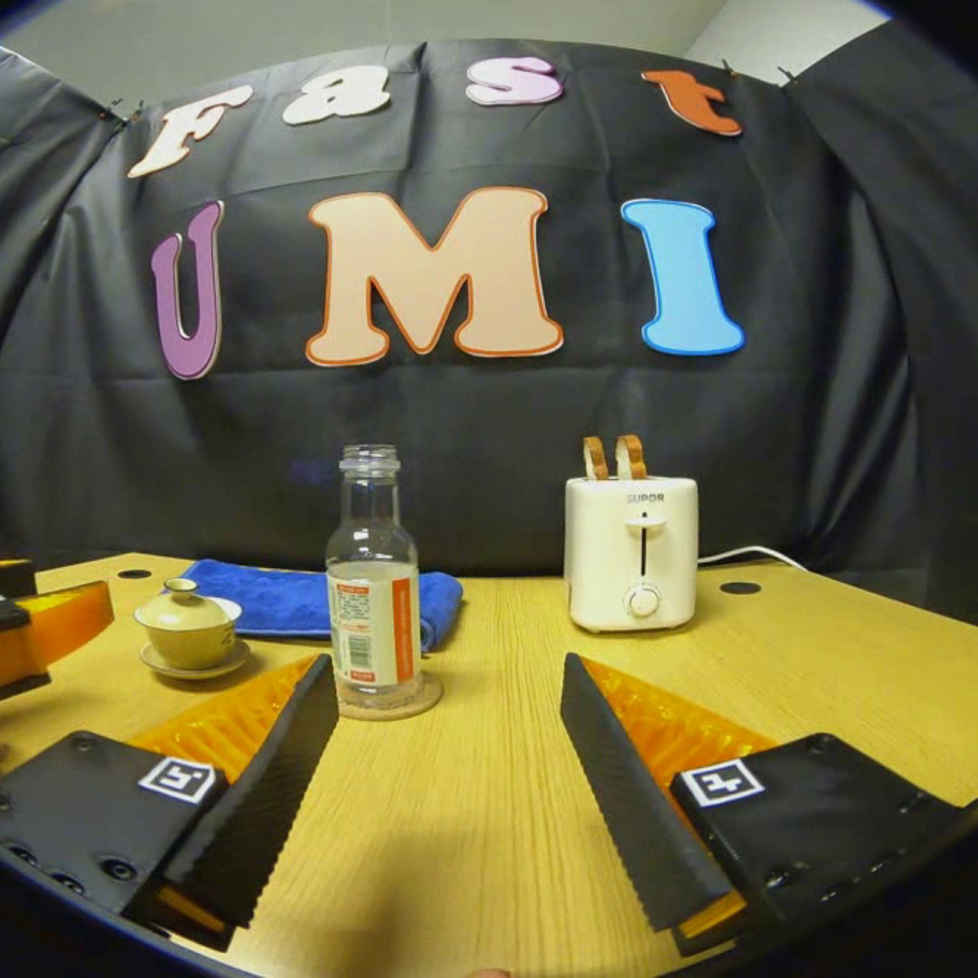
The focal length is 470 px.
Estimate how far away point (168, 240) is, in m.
0.670
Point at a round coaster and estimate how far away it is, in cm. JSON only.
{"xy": [423, 699], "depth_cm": 31.4}
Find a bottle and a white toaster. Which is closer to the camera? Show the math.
Bottle: at (373, 582), depth ~ 29.0 cm
White toaster: at (632, 551), depth ~ 42.3 cm
Comparison: 29.0 < 42.3
Answer: bottle
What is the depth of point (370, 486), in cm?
30.5
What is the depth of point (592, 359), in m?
0.644
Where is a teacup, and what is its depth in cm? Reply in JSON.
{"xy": [190, 627], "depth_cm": 29.3}
